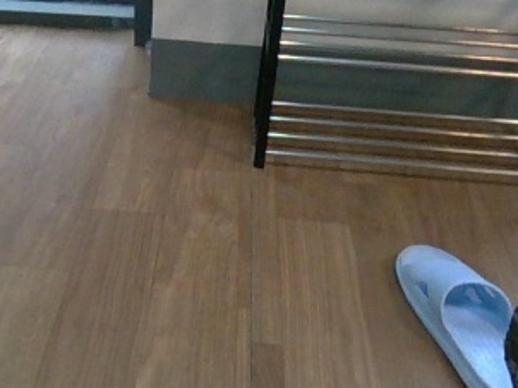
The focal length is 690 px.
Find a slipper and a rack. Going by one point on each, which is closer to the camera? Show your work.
Slipper: pixel (463, 311), depth ~ 80.0 cm
Rack: pixel (295, 133), depth ~ 118.7 cm
Comparison: 80.0 < 118.7
Answer: slipper
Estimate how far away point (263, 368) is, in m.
0.743
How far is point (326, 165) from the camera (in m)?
1.093
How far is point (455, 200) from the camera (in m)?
1.016
